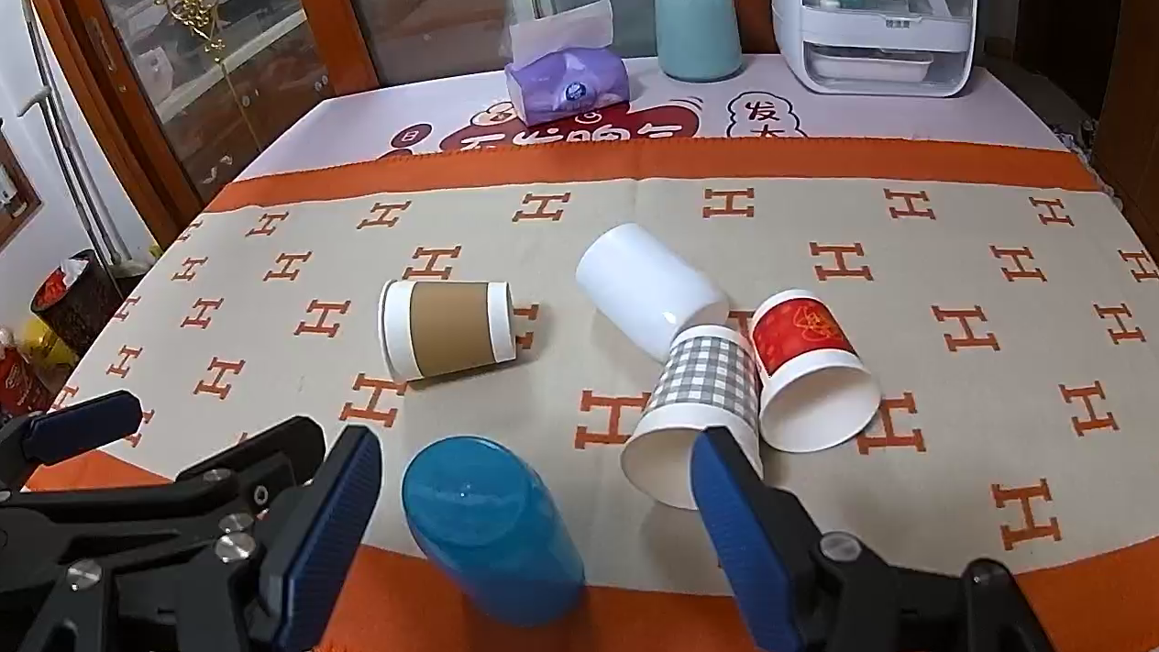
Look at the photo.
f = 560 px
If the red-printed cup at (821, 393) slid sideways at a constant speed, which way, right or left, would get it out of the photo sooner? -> right
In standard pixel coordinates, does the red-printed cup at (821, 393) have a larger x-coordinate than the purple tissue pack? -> yes
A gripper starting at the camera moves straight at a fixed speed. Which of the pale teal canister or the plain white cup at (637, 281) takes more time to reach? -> the pale teal canister
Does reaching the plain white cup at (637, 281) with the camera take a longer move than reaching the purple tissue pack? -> no
